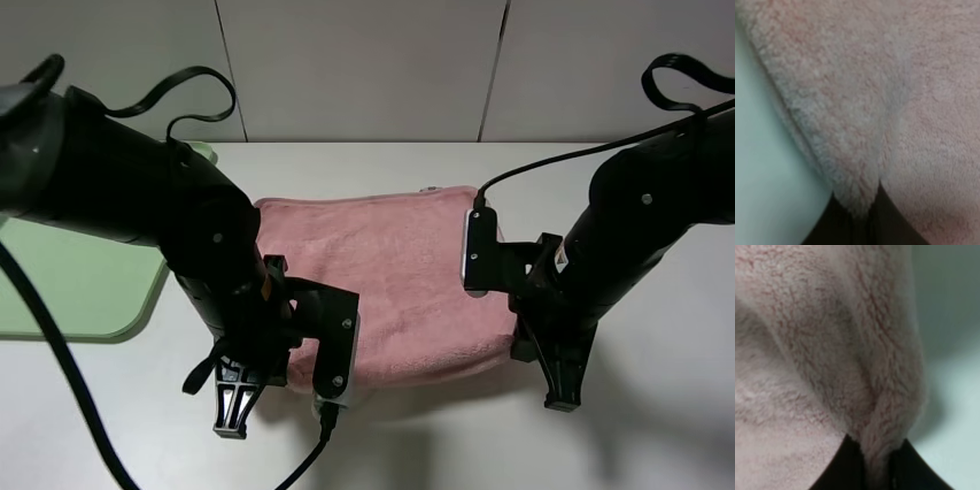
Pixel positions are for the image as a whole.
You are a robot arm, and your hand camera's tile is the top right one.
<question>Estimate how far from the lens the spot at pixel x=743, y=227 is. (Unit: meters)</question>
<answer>0.155m</answer>
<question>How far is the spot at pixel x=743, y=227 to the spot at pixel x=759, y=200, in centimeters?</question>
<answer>1.7cm</answer>
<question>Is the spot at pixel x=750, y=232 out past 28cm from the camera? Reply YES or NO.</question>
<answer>NO</answer>
